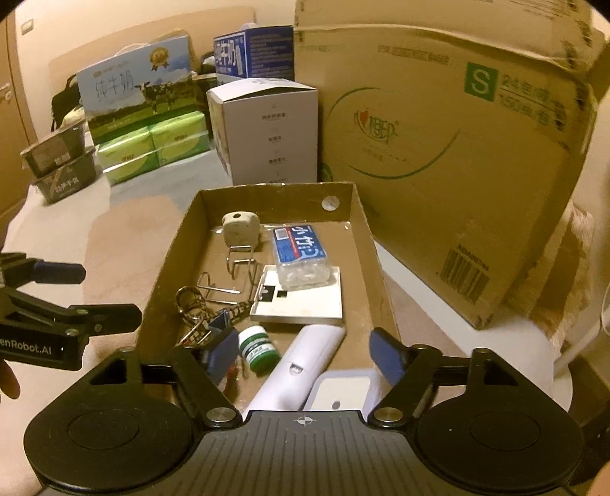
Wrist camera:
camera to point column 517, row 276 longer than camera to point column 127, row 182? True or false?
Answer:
false
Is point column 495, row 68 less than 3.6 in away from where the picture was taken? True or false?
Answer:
false
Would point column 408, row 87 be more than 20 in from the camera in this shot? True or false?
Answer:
false
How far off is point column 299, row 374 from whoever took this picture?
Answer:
~9.2 in
